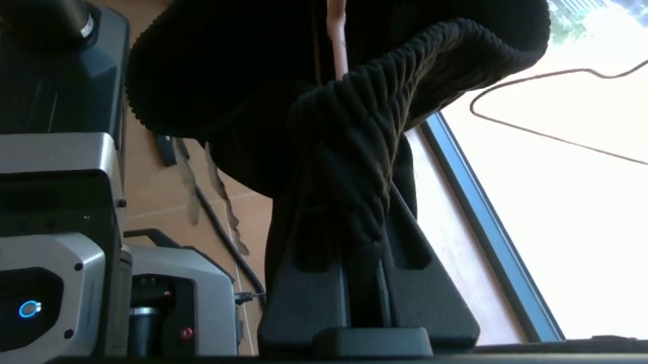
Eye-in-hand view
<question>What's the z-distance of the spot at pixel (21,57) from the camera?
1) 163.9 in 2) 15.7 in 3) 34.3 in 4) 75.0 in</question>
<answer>2</answer>
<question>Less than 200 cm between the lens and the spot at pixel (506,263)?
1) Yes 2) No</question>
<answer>1</answer>
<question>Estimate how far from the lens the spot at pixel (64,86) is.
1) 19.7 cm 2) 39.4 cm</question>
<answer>2</answer>
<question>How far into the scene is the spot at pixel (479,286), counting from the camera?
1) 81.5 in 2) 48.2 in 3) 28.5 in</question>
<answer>2</answer>
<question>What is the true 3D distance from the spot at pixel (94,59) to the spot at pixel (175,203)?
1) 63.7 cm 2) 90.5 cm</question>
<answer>2</answer>
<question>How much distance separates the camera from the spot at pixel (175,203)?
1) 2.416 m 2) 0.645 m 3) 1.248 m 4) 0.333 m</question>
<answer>3</answer>
